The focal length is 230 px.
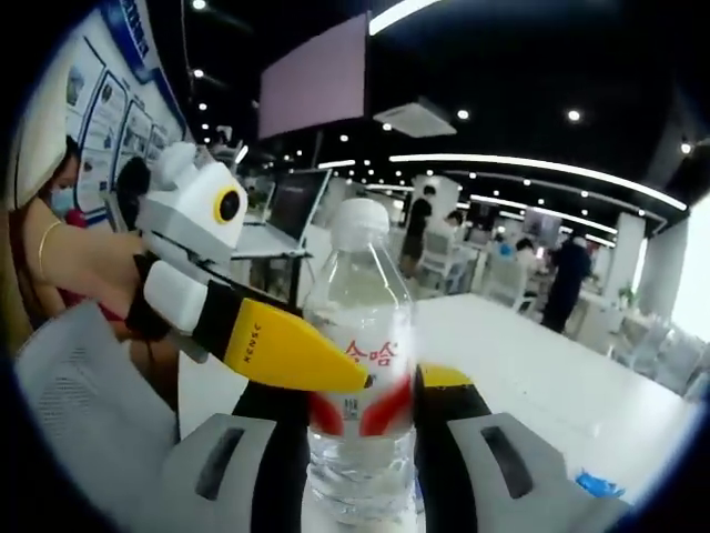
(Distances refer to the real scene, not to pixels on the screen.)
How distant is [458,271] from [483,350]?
2.691m

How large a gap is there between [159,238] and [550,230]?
362.8cm

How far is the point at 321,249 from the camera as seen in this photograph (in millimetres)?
2087

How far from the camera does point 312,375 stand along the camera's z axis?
80 millimetres

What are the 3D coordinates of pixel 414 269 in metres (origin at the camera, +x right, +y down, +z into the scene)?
(0.835, 0.123, 3.609)

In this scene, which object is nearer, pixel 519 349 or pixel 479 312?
pixel 519 349

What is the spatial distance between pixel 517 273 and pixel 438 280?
47.49 inches

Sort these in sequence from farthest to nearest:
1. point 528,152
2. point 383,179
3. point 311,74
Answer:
point 383,179 → point 528,152 → point 311,74

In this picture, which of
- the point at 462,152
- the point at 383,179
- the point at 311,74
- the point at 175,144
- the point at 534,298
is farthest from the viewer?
the point at 383,179

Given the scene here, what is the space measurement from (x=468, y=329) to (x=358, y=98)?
733mm

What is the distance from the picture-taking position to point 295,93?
618 millimetres

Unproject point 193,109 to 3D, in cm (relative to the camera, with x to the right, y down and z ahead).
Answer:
(-336.6, -306.1, 308.5)

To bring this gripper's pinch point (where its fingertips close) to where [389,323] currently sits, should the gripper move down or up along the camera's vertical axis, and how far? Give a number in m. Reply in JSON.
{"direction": "up", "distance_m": 0.031}

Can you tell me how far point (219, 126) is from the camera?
3.671 meters

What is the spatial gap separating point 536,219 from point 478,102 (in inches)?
69.65

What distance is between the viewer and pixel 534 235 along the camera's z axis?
2.589 meters

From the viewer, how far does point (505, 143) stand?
3.174 m

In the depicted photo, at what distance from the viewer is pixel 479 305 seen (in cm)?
92.9

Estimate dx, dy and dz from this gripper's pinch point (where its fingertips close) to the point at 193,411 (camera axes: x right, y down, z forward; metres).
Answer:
(-0.240, 0.150, 0.083)

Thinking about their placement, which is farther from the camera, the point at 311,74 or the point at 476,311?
the point at 476,311

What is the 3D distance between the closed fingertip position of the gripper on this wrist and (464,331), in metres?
0.630

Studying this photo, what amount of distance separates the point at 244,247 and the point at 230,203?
499 millimetres

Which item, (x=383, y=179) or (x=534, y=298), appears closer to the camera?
(x=534, y=298)

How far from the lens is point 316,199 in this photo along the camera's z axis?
0.627 m

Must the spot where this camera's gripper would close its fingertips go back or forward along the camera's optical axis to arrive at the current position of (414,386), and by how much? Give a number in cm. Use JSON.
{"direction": "back", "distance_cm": 3.9}

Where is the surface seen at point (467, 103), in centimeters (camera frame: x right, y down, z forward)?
(147.8, -218.0, 247.9)

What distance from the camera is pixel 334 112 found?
21.12 inches
